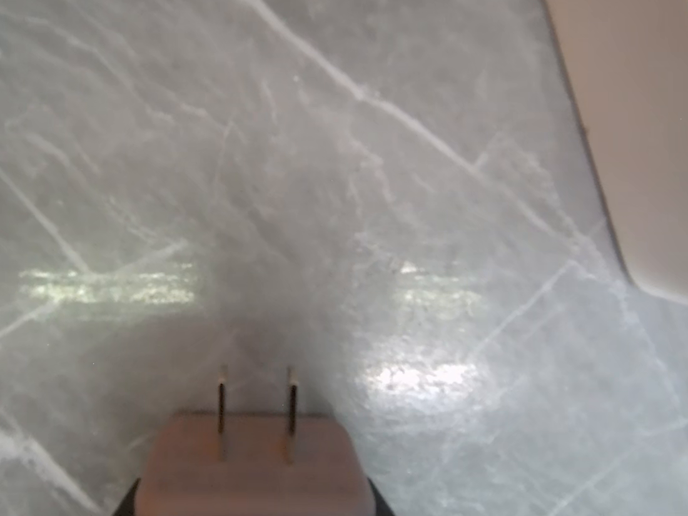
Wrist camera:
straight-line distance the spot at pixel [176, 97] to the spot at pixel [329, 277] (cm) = 4.5
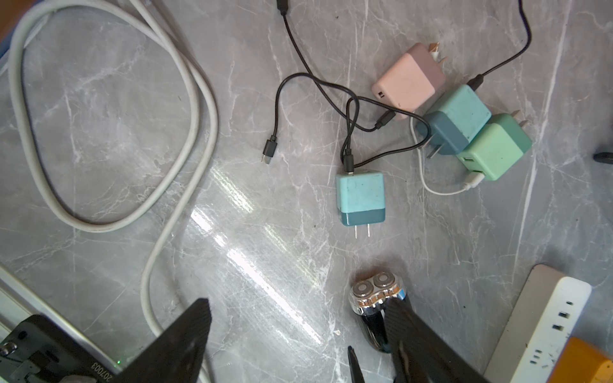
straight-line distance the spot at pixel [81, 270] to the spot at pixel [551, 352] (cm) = 49.6
